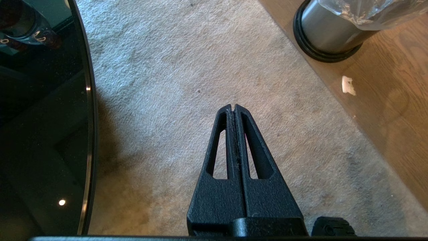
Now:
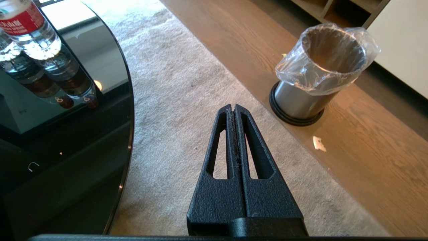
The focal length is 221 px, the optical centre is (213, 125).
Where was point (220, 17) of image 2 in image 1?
out of view
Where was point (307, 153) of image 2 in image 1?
[332, 98]
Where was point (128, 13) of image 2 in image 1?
out of view
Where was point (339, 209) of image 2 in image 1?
[358, 162]
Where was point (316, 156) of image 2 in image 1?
[342, 101]
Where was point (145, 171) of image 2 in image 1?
[141, 119]
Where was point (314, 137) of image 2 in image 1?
[344, 77]
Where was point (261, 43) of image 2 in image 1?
out of view
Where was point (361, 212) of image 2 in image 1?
[381, 165]
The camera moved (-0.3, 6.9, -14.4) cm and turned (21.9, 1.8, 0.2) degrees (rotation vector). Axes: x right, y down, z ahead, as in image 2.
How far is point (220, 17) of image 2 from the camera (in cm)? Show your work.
In image 1: out of view, so can't triangulate
Depth by eye: about 113.4 cm
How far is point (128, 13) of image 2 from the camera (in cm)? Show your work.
In image 1: out of view, so can't triangulate
Depth by eye: about 110.3 cm
